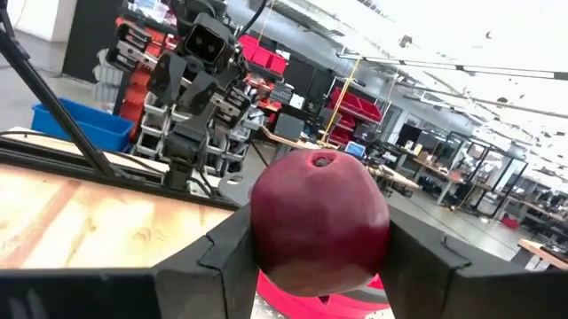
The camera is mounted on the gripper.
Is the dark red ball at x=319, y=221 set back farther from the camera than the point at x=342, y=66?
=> no
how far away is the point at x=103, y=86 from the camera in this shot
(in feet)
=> 7.8
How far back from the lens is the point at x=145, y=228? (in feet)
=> 1.7
